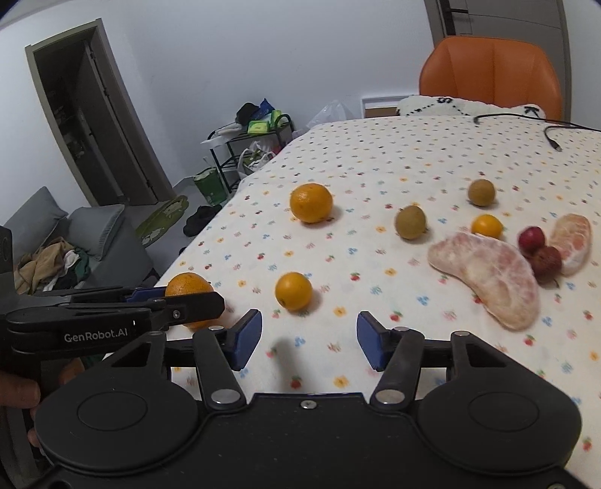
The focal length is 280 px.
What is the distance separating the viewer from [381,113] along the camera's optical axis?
1484 millimetres

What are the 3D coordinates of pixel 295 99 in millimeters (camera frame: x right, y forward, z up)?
(-92, 1686, 995)

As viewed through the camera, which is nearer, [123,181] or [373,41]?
[373,41]

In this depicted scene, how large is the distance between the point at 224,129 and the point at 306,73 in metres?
0.681

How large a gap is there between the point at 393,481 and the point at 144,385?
58 mm

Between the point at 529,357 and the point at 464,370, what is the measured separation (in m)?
0.102

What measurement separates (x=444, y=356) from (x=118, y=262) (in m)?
1.534

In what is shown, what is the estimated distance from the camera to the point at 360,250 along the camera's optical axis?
22.1cm

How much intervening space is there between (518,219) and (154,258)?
78.53 inches

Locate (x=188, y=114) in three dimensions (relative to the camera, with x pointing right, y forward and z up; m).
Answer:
(-1.034, 2.040, 1.145)

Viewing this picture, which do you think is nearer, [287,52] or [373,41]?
[373,41]

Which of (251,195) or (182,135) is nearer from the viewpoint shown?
(251,195)

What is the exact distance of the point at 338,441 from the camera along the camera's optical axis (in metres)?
0.044

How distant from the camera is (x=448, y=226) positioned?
214 mm

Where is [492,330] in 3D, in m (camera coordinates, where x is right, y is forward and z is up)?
(0.110, 0.137, -0.049)

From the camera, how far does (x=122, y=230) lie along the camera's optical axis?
4.021 ft

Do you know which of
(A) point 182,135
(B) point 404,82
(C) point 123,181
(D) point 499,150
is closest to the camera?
(D) point 499,150

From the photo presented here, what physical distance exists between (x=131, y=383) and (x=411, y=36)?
174.9 cm

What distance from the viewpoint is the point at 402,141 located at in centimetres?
36.8

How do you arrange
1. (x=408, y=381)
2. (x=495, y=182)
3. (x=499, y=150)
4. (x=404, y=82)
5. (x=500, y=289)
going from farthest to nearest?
(x=404, y=82), (x=499, y=150), (x=495, y=182), (x=500, y=289), (x=408, y=381)

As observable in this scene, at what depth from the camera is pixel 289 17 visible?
4.229ft

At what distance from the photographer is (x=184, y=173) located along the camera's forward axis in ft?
8.288

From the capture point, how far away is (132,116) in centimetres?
192.8
